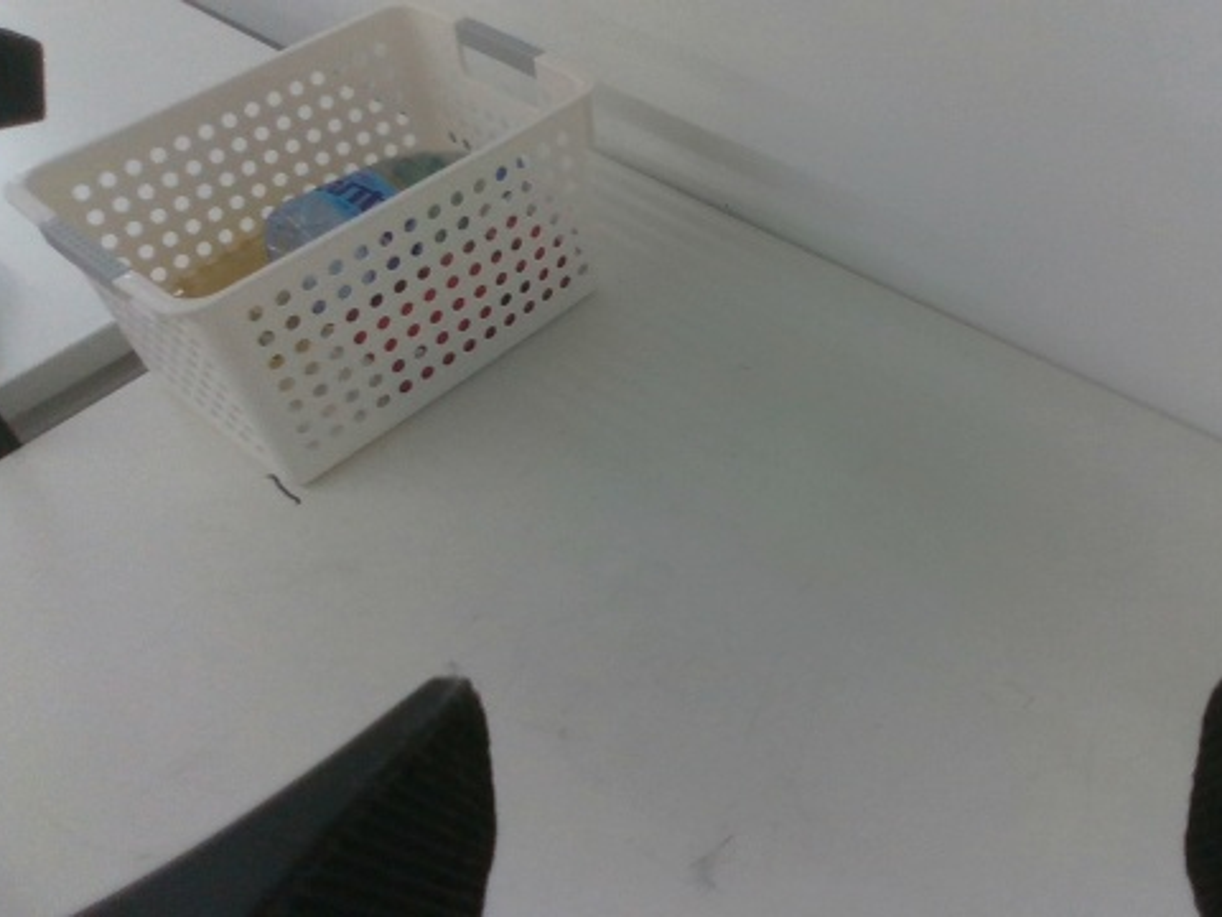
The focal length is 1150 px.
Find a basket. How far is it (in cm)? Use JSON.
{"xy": [309, 355], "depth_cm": 58.4}
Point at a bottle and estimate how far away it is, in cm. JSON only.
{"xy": [304, 215], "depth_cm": 63.0}
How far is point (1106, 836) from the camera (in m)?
0.496
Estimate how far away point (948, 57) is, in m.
0.622
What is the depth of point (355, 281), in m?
0.583
